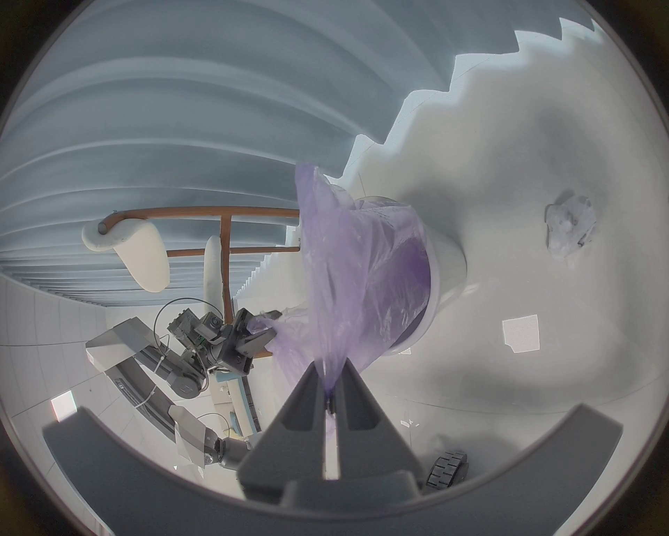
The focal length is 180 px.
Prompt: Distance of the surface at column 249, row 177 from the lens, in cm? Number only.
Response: 53.4

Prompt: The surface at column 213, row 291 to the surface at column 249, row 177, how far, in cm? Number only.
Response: 40.6

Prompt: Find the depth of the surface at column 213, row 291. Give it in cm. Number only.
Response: 34.2

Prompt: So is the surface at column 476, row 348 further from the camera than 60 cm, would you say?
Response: no

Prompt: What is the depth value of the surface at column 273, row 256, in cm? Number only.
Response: 128.9

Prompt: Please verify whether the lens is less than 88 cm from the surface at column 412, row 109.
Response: yes

